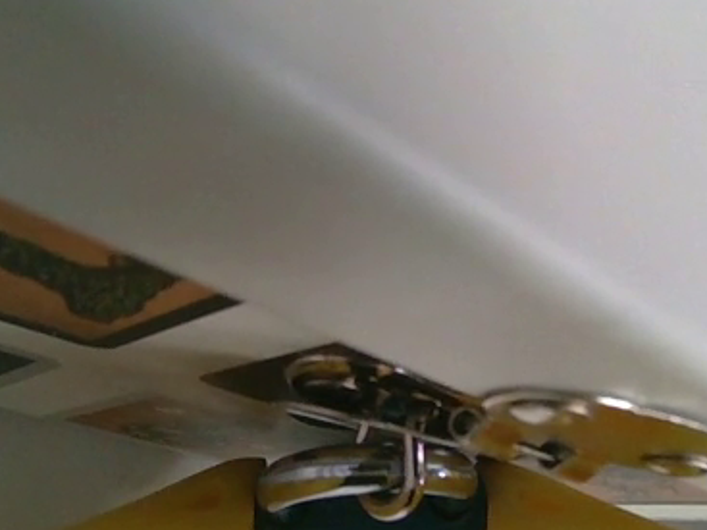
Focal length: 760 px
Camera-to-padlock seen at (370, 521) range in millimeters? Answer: Approx. 86 millimetres
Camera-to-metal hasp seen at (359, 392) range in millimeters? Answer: Approx. 71 millimetres
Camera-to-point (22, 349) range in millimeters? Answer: Approx. 77 millimetres
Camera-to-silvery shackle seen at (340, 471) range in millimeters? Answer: Approx. 83 millimetres
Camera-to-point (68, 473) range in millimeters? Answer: Approx. 103 millimetres
